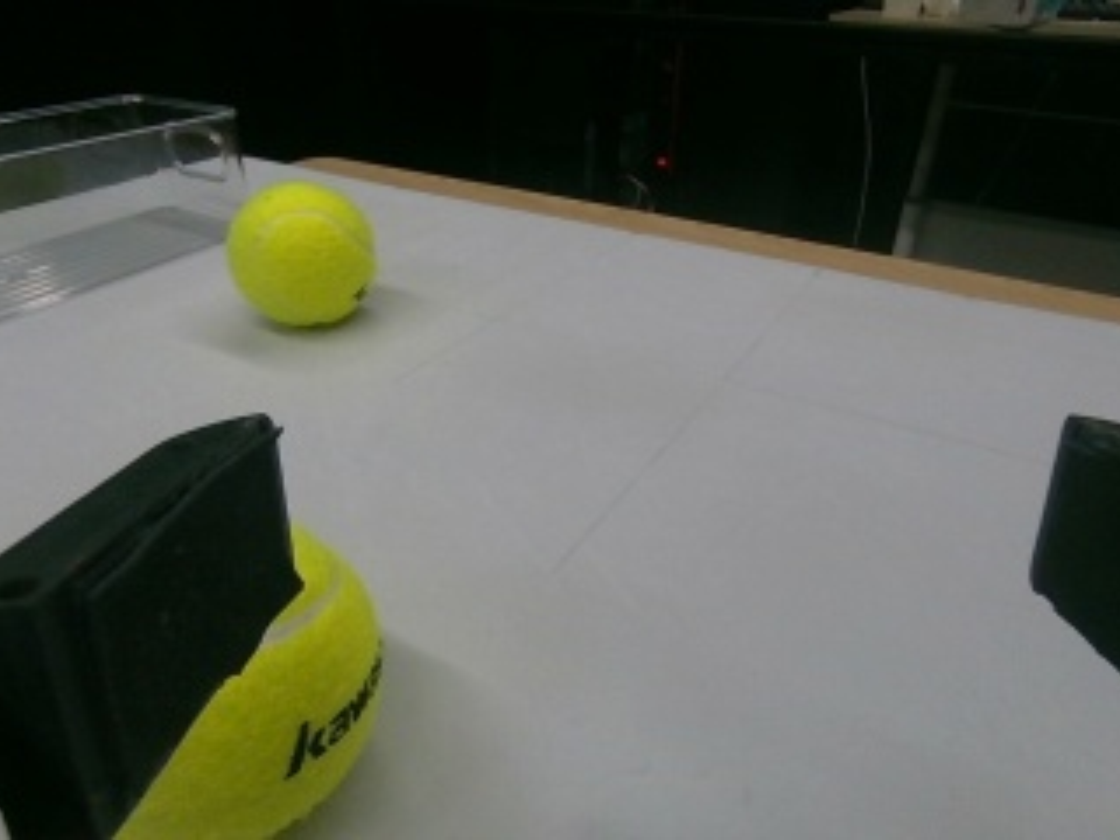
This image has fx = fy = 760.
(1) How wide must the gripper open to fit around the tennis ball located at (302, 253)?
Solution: About 2.4 inches.
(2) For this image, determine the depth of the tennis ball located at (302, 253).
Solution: About 13.0 inches.
